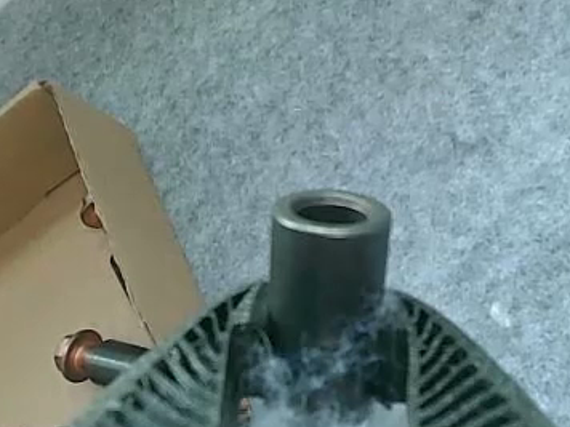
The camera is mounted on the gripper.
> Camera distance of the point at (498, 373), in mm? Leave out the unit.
101
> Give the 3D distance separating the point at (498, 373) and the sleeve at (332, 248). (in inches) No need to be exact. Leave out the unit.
1
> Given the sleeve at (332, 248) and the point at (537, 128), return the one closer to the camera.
sleeve at (332, 248)
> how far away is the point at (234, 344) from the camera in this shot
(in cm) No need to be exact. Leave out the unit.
11
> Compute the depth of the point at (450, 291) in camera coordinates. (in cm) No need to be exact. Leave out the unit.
24
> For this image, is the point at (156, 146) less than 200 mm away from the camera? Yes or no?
No
